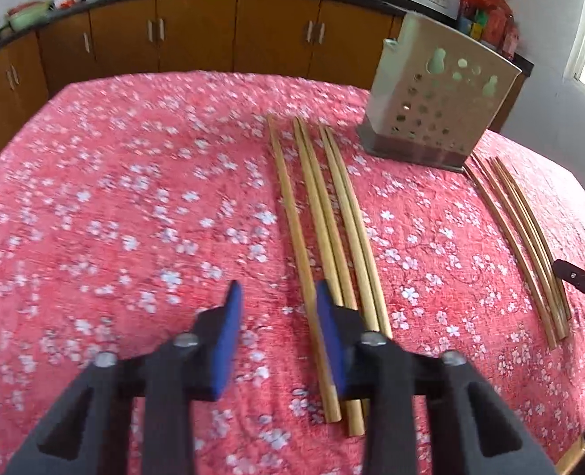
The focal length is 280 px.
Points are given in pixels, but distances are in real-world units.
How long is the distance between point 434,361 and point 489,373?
4.77 inches

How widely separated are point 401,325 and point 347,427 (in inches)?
2.70

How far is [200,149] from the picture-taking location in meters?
0.22

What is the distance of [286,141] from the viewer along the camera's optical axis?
0.793ft

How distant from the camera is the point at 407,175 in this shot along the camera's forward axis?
0.24 metres

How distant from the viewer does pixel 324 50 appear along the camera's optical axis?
3.660ft

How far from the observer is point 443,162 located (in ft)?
0.85

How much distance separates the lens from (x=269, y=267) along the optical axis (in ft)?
0.53

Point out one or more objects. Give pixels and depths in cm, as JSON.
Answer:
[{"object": "perforated metal utensil holder", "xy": [437, 105], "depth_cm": 20.4}, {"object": "tablecloth", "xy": [102, 221], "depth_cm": 15.7}]

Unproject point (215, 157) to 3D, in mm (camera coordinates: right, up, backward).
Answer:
(-64, 66, -213)

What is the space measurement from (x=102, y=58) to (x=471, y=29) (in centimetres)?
236.2

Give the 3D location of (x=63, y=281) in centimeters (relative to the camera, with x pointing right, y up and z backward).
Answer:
(-14.2, -3.1, -12.5)

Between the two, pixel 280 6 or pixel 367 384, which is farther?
pixel 280 6

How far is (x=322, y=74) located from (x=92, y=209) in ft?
4.51

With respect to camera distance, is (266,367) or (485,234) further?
(485,234)

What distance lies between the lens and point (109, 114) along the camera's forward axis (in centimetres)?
23.5

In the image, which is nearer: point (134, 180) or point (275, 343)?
point (275, 343)

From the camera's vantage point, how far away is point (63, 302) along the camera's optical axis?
0.388 feet
